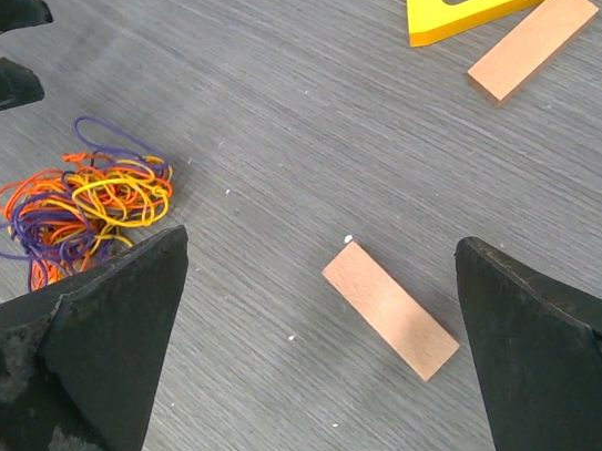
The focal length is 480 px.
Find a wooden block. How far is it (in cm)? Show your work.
Position in the image: (389, 309)
Endpoints: (338, 254), (443, 364)
Size in the image = √((443 − 338)² + (364 − 254)²) = 152 px
Physical size ≈ 7.5 cm
Depth = focal length × physical size ÷ size in the image = 480 × 7.5 ÷ 152 = 23.7 cm
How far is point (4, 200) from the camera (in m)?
0.33
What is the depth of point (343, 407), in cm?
24.8
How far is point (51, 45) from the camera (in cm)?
35.8
